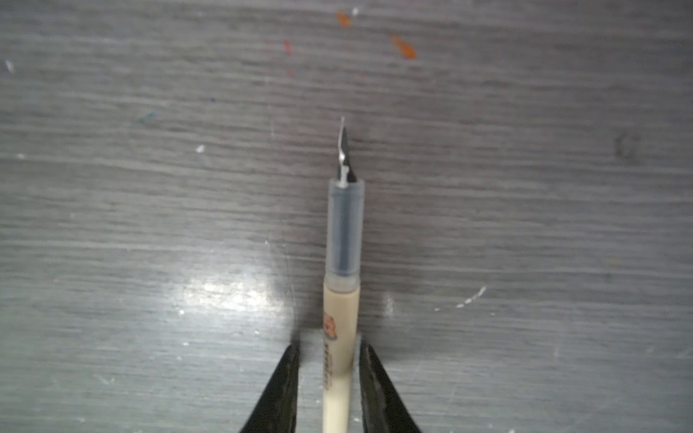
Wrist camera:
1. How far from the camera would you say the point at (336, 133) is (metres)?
Around 0.071 metres
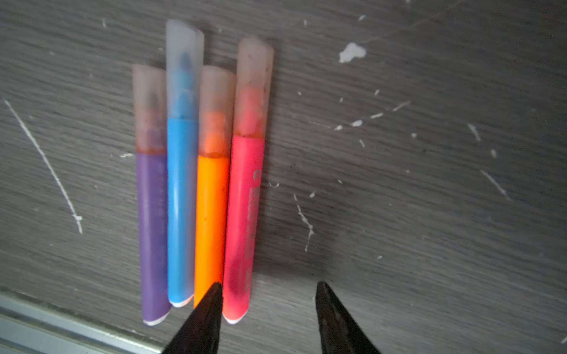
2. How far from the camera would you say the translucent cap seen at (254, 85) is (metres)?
Around 0.083 metres
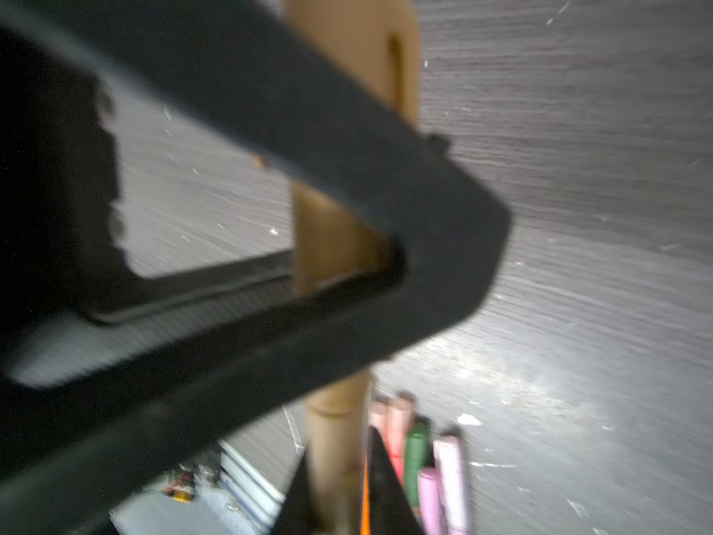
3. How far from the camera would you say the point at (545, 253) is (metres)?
Around 0.153 metres
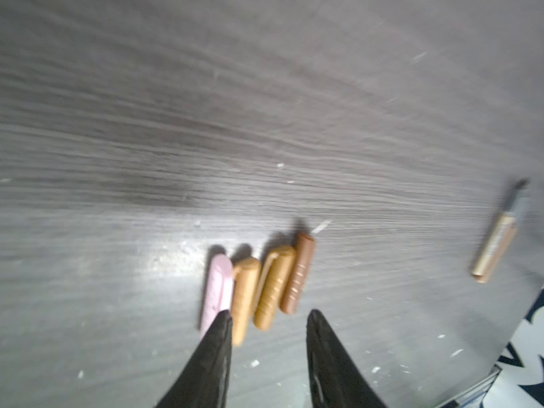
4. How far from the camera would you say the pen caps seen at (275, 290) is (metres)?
Around 0.152 metres
